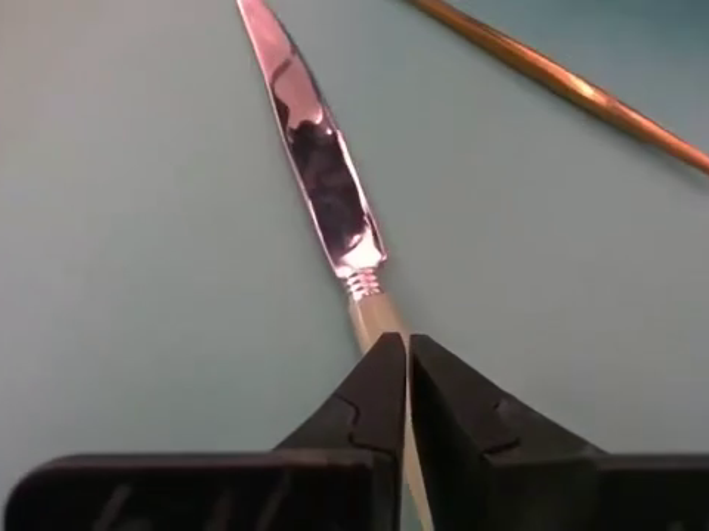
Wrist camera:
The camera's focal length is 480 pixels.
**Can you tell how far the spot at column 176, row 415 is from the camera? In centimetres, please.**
I'd estimate 12.5 cm.

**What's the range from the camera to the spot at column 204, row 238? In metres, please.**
It's about 0.142 m away.

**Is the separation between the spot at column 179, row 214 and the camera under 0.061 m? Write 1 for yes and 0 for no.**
0

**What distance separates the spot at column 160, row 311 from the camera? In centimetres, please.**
Close to 13.3 cm.

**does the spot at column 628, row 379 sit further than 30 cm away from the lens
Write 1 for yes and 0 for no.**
0

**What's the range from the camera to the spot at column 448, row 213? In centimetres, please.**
Close to 15.7 cm.

